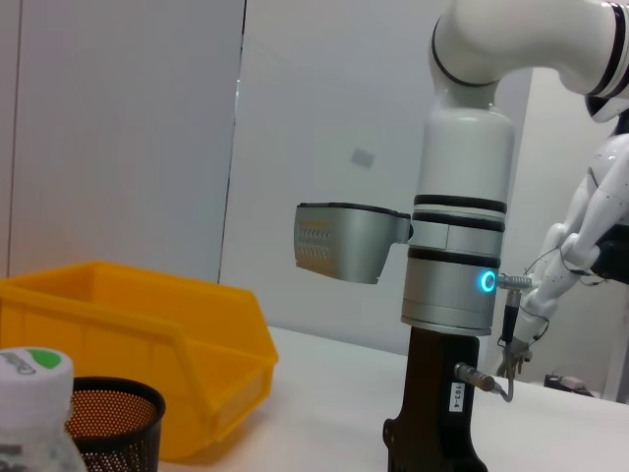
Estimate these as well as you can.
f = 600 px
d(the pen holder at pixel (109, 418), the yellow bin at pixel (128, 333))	97 millimeters
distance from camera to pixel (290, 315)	883 millimeters
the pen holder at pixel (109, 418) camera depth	380 millimeters
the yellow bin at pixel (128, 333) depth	468 millimeters
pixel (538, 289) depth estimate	1915 millimeters
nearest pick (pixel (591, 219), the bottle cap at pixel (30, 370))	the bottle cap at pixel (30, 370)
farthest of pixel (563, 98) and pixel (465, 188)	pixel (563, 98)
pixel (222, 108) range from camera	836 millimeters
